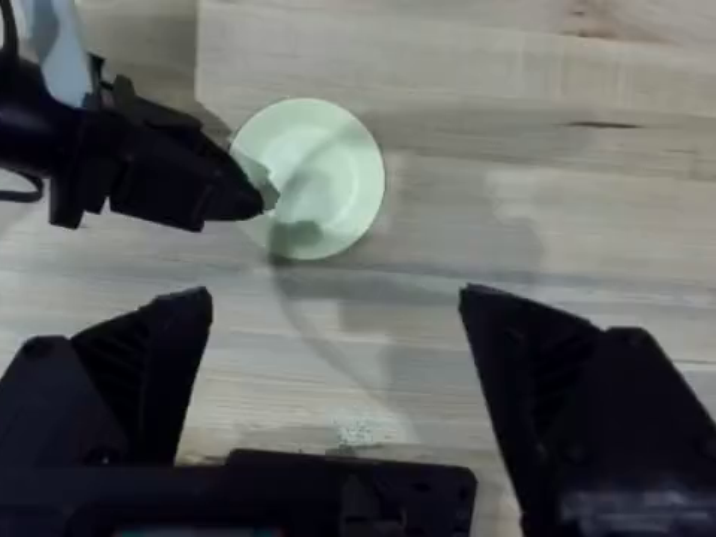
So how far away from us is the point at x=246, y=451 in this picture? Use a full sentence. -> The picture puts the point at x=246, y=451 at a depth of 17.2 inches.
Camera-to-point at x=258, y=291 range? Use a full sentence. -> In this image, the depth of the point at x=258, y=291 is roughly 16.2 inches.
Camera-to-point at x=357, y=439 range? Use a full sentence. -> The point at x=357, y=439 lies at roughly 17.3 inches from the camera.
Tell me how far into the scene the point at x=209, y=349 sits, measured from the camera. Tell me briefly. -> The point at x=209, y=349 is at a depth of 16.5 inches.
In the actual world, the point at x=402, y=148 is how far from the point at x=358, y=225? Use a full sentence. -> The point at x=402, y=148 and the point at x=358, y=225 sit about 2.5 inches from each other.
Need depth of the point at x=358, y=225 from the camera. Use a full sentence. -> The estimated depth of the point at x=358, y=225 from the camera is 15.7 inches.
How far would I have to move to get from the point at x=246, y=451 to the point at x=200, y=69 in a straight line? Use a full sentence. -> The estimated distance from the point at x=200, y=69 to the point at x=246, y=451 is 11.6 inches.
